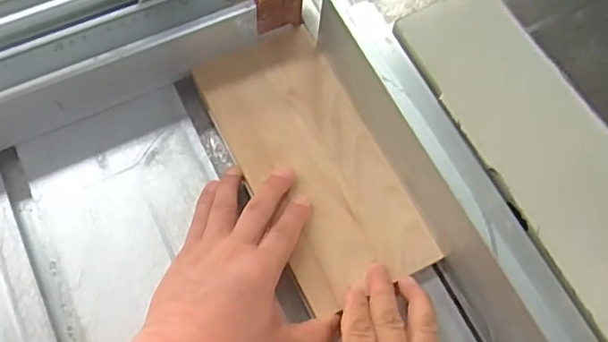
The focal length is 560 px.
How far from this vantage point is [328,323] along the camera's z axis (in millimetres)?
410

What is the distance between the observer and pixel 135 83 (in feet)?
1.582

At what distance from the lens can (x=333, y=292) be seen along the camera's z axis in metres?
0.422

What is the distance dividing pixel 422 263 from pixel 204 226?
0.566 ft

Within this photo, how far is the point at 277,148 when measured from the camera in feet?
1.537

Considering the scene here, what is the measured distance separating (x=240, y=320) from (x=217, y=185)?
0.119 metres

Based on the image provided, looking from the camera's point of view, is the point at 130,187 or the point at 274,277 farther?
the point at 130,187

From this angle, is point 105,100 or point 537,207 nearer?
point 537,207

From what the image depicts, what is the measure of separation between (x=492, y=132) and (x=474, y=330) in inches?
6.15

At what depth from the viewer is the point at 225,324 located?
37.5cm

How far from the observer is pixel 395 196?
45.7cm

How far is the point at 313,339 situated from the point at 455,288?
4.88 inches

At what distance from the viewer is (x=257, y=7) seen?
0.467 m

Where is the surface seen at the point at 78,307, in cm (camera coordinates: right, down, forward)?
(-17.1, 10.3, 42.4)

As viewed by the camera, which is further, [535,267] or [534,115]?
[534,115]

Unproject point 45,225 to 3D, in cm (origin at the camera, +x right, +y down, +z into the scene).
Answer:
(-20.8, 4.3, 45.0)

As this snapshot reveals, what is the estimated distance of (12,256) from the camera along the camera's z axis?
436mm

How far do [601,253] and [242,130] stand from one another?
29.3 cm

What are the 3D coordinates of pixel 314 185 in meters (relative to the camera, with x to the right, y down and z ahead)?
(0.008, 0.012, 0.457)

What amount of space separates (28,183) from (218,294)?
7.97 inches

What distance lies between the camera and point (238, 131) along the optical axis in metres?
0.472
